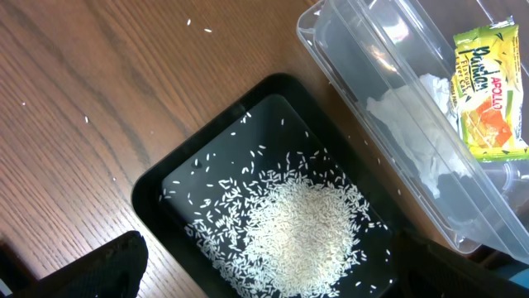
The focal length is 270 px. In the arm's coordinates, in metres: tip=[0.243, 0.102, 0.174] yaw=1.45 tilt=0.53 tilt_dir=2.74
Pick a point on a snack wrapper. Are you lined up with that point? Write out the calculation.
Snack wrapper: at (489, 91)
Going straight down, the gripper lands at: (236, 191)
Offset right in the image ≈ 0.238 m
Offset up in the image ≈ 0.100 m
Image right, in the arm's axes = (cos(yaw), sin(yaw)) = (cos(1.45), sin(1.45)) = (0.121, 0.993)
Image up, in the arm's axes = (-sin(yaw), cos(yaw)) = (-0.993, 0.121)
Move = offset right × image right + offset up × image up = 0.238 × (0.121, 0.993) + 0.100 × (-0.993, 0.121) = (-0.071, 0.248) m
Goal = tip + move = (0.243, 0.102) + (-0.071, 0.248) = (0.172, 0.350) m
Distance to move = √((-0.071)² + 0.248²) = 0.258 m
Lined up (within 0.02 m)? 0.258 ≥ 0.02, so no
